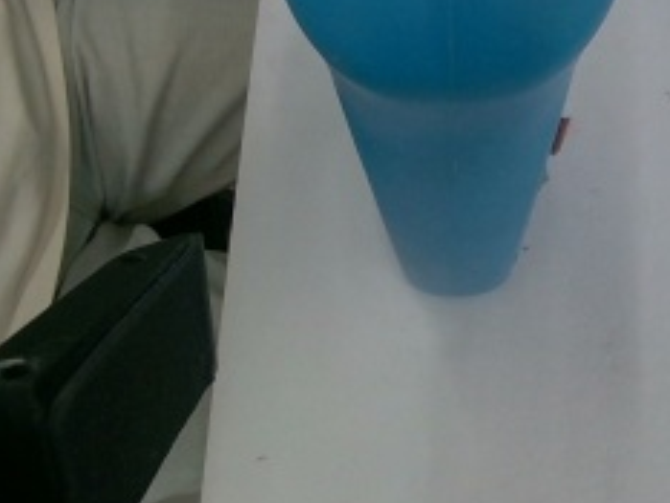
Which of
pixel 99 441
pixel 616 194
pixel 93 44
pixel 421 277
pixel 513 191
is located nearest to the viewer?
pixel 99 441

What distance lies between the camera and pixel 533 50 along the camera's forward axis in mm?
77

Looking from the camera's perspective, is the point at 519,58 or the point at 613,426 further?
the point at 613,426

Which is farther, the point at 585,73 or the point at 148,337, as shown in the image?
the point at 585,73

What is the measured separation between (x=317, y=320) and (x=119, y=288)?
15.6 cm

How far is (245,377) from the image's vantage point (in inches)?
9.29

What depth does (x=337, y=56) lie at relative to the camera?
0.274 ft

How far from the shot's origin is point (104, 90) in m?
0.417

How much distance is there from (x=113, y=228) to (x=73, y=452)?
40.2 cm

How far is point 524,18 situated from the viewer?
0.246 ft

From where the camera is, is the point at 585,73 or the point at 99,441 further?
the point at 585,73

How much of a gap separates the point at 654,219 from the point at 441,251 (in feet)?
0.361

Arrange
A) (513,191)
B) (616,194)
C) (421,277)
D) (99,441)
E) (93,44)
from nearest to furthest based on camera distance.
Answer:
(99,441), (513,191), (421,277), (616,194), (93,44)

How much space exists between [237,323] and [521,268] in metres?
0.107

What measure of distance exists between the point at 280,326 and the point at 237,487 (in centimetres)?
5.7

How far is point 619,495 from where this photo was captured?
0.201 m

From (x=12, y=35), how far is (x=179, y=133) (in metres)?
0.106

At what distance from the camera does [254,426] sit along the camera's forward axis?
0.231 metres

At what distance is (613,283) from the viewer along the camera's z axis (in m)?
0.217

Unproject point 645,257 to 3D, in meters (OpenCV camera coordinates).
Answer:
(0.114, 0.002, 0.216)

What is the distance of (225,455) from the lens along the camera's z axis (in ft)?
0.757

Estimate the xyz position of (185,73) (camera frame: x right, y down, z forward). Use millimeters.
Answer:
(-95, -116, 420)

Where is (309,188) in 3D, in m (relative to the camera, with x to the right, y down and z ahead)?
(-0.009, -0.025, 0.248)
